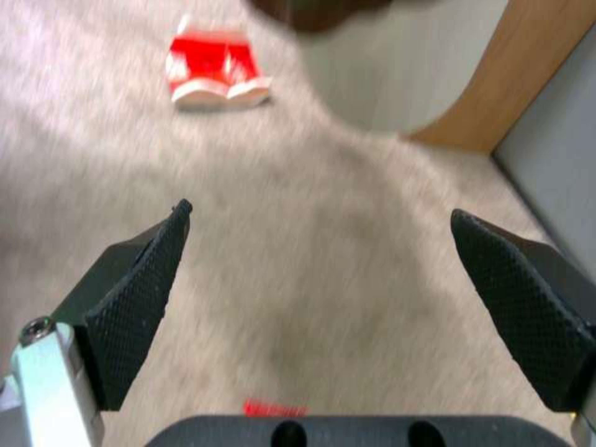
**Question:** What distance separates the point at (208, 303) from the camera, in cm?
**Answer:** Its depth is about 28.1 cm.

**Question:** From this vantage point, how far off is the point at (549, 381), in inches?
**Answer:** I'd say 3.1 in.

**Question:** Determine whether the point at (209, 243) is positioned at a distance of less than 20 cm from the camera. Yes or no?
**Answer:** no

